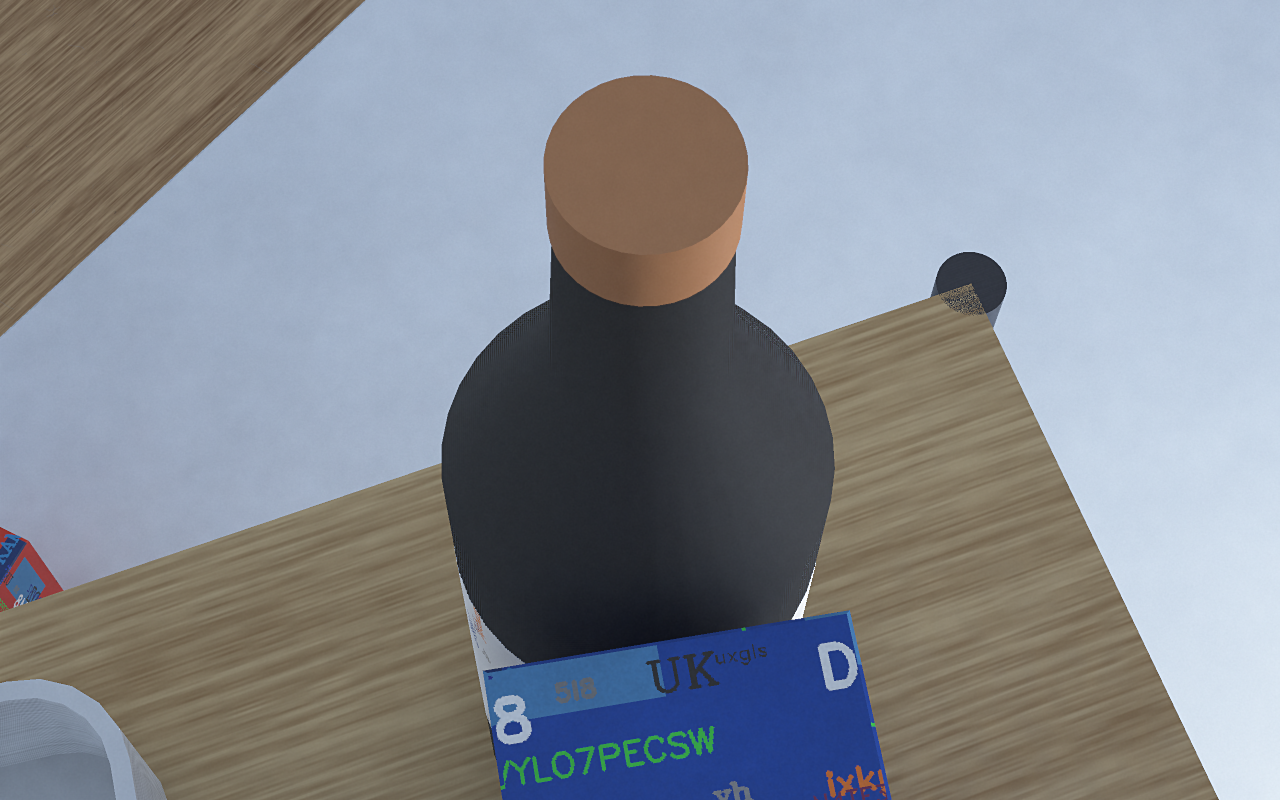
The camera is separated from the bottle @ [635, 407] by 37.4 centimetres.
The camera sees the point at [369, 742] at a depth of 60.3 centimetres.
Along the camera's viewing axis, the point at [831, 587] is 62.1 centimetres out.
